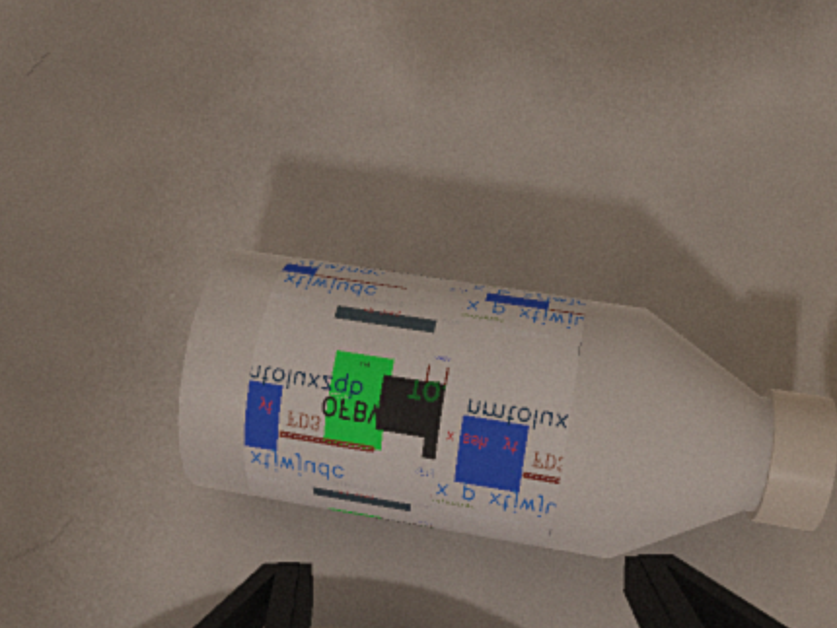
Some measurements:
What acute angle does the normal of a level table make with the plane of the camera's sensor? about 66°
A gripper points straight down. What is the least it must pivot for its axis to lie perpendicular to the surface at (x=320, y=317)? about 11°
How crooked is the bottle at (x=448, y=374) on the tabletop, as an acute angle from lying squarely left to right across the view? about 11°
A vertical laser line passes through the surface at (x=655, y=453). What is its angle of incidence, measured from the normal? about 39°
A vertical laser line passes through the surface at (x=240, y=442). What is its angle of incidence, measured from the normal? about 51°
